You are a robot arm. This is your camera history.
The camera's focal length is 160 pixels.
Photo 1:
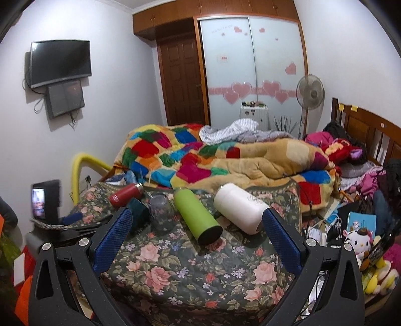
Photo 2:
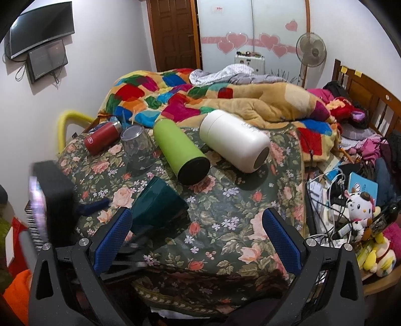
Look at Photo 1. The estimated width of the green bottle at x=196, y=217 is 65 millimeters.
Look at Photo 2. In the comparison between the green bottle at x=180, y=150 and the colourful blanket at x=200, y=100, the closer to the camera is the green bottle.
